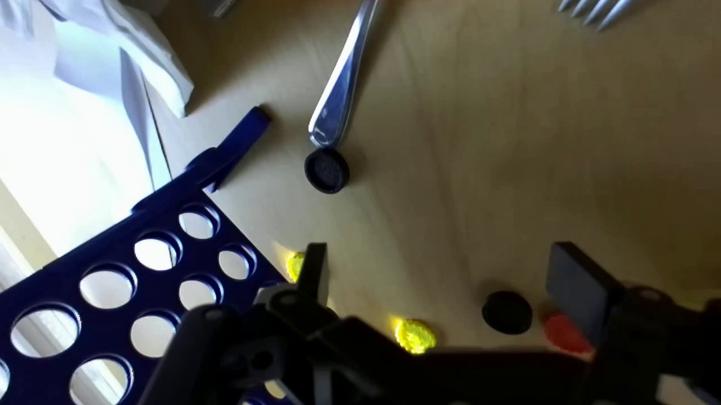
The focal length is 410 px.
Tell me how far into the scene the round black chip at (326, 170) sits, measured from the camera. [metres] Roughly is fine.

0.27 m or so.

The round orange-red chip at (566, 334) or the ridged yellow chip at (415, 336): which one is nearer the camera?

That would be the round orange-red chip.

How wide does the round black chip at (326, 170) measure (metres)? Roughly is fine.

Around 0.03 m, I'd say.

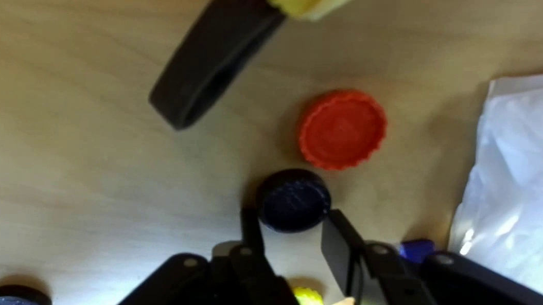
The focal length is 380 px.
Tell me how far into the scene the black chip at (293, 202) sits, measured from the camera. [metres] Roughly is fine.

0.16 m or so.

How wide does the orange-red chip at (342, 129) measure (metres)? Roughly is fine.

Around 0.03 m, I'd say.

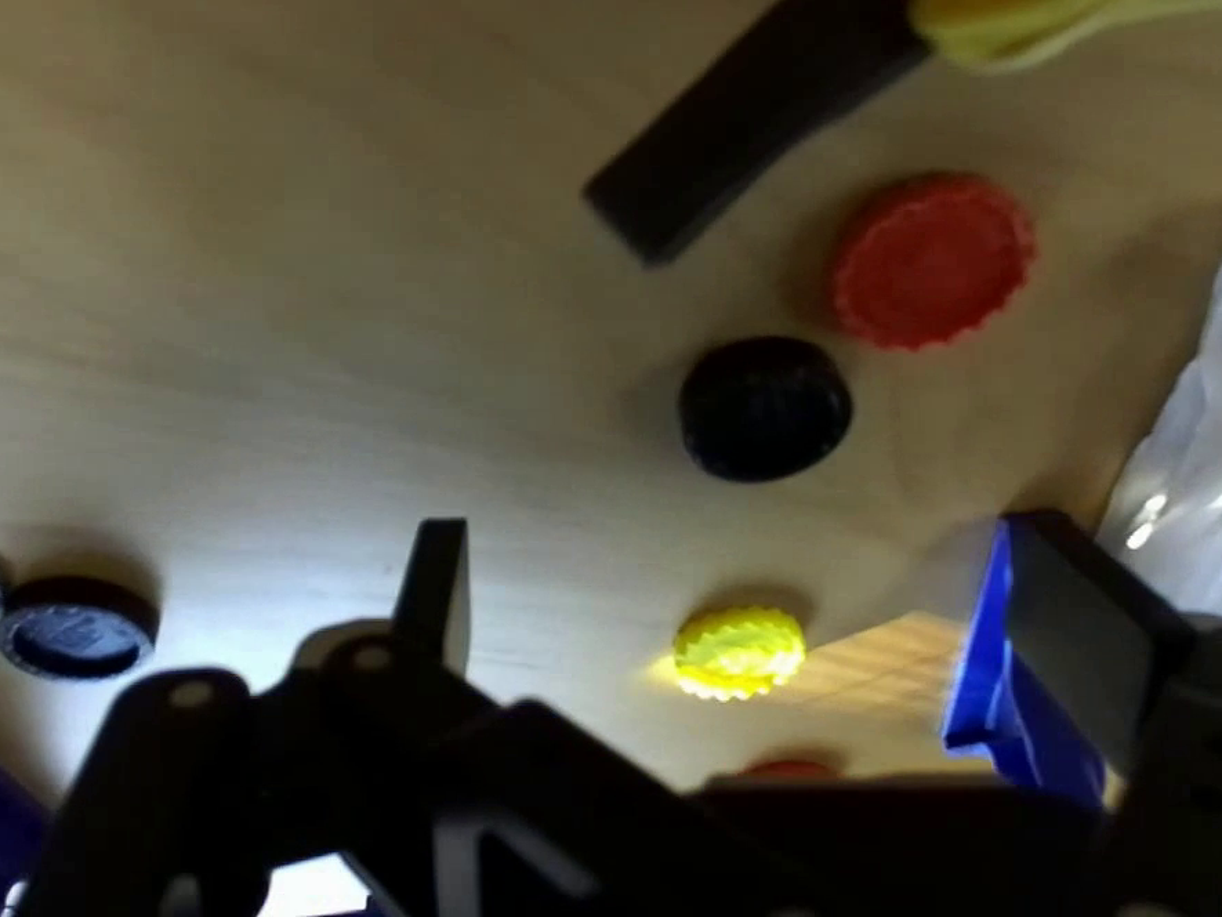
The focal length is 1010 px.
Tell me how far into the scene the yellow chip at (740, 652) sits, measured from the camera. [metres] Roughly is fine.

0.24 m or so.

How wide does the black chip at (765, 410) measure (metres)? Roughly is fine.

Around 0.03 m, I'd say.

